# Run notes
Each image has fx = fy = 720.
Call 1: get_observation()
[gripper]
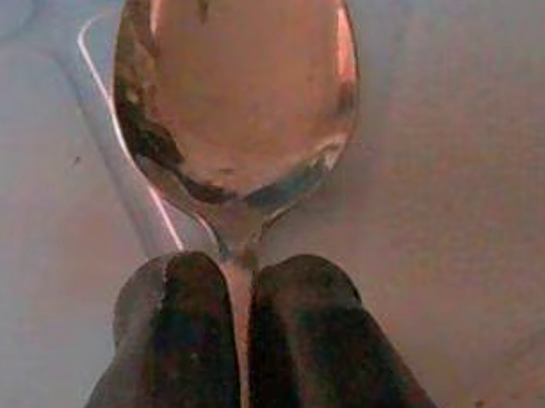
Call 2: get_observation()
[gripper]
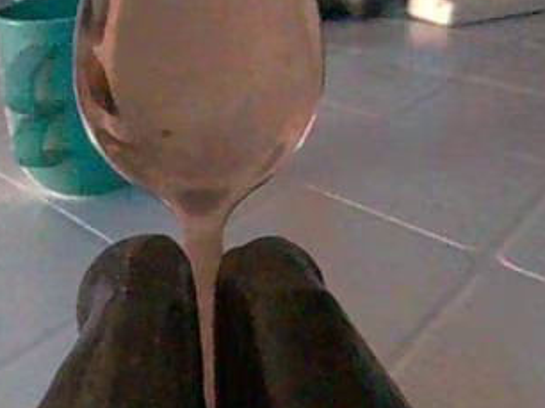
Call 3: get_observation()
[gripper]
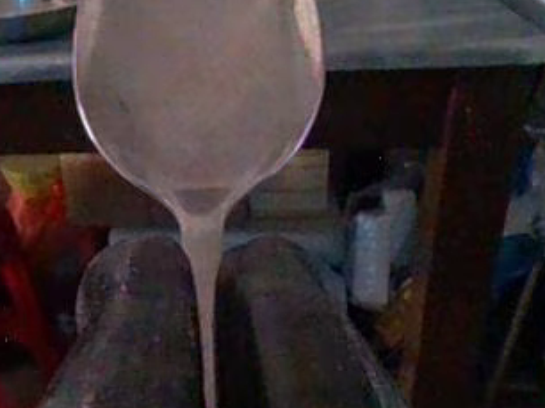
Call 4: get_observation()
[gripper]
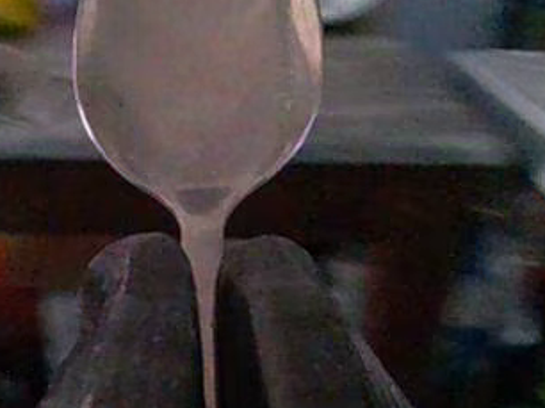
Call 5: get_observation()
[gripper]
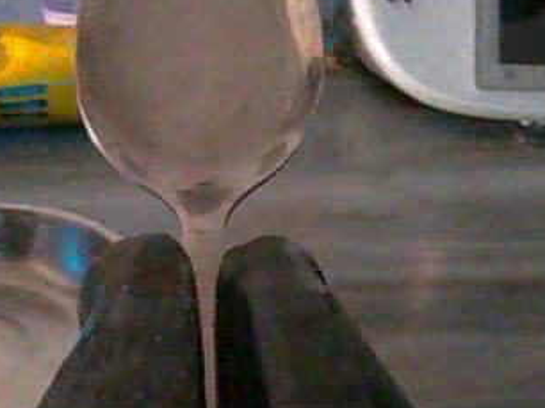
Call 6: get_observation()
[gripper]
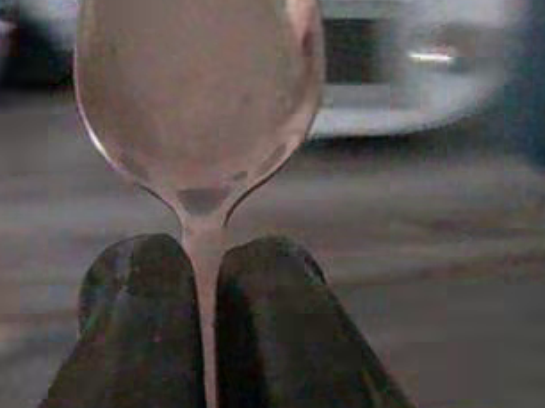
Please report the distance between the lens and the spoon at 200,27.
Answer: Close to 11.7 centimeters.
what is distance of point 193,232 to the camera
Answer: Depth: 11.4 centimeters.
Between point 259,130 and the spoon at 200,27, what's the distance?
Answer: That's roughly 1.9 centimeters.
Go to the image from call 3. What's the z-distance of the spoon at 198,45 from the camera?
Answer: Somewhere near 11.5 centimeters.
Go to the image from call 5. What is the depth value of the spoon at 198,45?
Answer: It's about 12.0 centimeters away.
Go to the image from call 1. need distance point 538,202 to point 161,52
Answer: Somewhere around 6.6 centimeters.
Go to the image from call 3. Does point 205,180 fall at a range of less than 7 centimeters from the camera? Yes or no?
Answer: No
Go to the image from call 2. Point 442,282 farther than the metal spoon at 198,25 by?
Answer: Just about 17.4 centimeters.
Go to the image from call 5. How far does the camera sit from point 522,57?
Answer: The camera is 49.5 centimeters from point 522,57.
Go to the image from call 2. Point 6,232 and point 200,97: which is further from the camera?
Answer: Point 6,232 is further.
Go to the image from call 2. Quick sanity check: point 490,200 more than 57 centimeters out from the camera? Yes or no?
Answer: No
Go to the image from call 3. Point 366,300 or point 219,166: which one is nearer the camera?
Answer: Point 219,166 is the nearer one.
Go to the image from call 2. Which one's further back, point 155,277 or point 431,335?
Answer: The more distant is point 431,335.
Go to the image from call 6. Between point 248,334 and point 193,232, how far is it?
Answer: 4.3 centimeters
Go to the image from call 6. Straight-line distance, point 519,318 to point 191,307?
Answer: Around 27.8 centimeters, point to point.
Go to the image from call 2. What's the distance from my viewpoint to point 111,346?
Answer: Close to 6.8 centimeters.
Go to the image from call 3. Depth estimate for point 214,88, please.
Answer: Approximately 11.4 centimeters.
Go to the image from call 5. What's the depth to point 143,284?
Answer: That's 7.9 centimeters.
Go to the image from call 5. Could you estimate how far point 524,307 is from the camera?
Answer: The camera is 30.8 centimeters from point 524,307.
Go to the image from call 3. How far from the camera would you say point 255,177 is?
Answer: Roughly 11.6 centimeters.
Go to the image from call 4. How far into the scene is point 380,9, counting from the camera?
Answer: Estimated at 90.2 centimeters.
